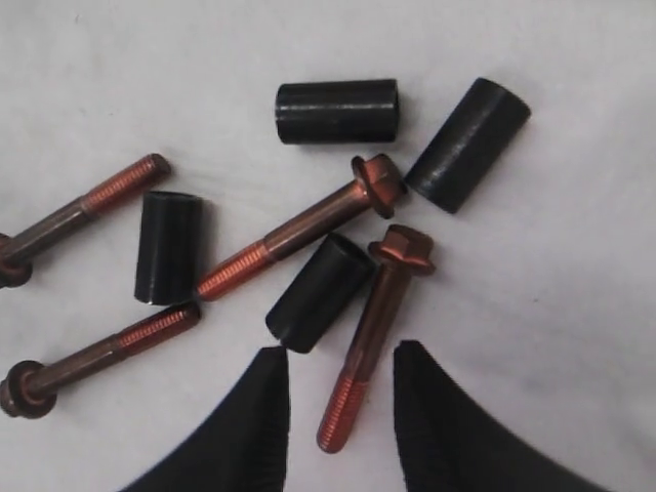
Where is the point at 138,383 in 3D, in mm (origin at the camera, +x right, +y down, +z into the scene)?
(-67, 54, 175)

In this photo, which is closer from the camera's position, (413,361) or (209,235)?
(413,361)

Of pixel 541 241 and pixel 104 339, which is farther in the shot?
pixel 104 339

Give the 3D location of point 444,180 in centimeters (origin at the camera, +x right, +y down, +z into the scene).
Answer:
(2.9, -1.2, 13.5)

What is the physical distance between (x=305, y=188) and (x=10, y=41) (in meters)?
0.11

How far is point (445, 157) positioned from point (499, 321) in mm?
53

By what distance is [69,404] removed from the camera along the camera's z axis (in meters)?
0.18

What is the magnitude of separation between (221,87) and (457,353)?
0.11m

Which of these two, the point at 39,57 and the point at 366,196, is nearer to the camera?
the point at 366,196

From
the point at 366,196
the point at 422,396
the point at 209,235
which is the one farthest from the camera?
the point at 209,235

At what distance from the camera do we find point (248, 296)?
164 mm

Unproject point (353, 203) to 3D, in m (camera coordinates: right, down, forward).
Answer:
(0.005, -0.006, 0.142)

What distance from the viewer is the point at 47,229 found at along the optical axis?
16.4 cm

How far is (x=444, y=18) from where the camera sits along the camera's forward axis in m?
0.14

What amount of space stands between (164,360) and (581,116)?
5.91 inches

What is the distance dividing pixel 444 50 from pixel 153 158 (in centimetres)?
9.3

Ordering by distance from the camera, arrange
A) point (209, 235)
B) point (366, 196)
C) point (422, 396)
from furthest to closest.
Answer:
point (209, 235) → point (366, 196) → point (422, 396)

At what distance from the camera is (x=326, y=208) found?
0.14 m

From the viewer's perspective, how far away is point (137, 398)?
6.90 inches

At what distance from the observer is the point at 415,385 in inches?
3.74

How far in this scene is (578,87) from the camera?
14.0 cm

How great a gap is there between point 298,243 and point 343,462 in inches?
2.90

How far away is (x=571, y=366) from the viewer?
0.485 feet
